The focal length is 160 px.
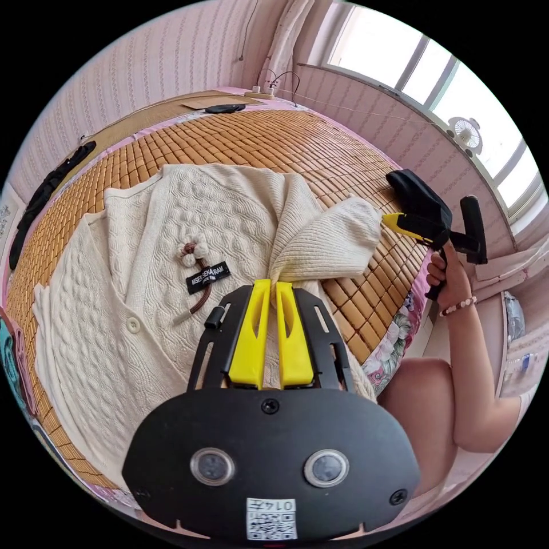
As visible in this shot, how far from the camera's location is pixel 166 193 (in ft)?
0.868

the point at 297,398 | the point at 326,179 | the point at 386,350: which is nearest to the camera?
the point at 297,398

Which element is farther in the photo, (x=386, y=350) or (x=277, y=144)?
(x=277, y=144)

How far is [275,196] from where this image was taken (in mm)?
298

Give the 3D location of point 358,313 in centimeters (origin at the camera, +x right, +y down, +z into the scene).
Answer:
(14.7, 5.8, 26.7)

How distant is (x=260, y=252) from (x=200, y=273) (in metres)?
0.101

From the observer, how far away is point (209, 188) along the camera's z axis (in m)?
0.296

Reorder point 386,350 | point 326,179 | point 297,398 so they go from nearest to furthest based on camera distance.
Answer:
point 297,398 → point 386,350 → point 326,179

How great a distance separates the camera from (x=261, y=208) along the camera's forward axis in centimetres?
29.0

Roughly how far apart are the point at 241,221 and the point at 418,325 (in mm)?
480

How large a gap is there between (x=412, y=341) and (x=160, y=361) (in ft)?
1.622

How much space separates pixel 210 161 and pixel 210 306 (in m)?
0.399

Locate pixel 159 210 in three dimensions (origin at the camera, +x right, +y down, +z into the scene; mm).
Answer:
(-234, -141, 253)

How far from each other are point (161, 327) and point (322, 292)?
246 millimetres

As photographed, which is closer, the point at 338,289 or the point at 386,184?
the point at 338,289

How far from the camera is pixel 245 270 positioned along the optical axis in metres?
0.243

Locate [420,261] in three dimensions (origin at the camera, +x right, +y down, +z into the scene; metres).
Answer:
(0.422, -0.058, 0.364)

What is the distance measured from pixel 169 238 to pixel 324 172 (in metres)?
0.449

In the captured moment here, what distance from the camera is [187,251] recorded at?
0.737 ft

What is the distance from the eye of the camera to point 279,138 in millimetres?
463

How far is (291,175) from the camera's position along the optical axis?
31.2 centimetres

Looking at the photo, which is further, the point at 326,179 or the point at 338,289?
the point at 326,179

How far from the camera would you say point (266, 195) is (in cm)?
30.5
